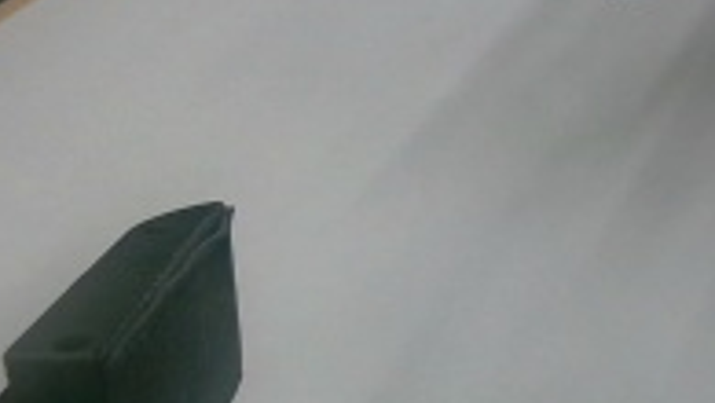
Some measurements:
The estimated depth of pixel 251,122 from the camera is 355 mm.
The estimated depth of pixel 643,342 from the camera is 218 mm.
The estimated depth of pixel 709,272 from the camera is 230 mm.
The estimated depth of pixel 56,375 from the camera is 77 mm.
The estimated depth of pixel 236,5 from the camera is 446 mm.
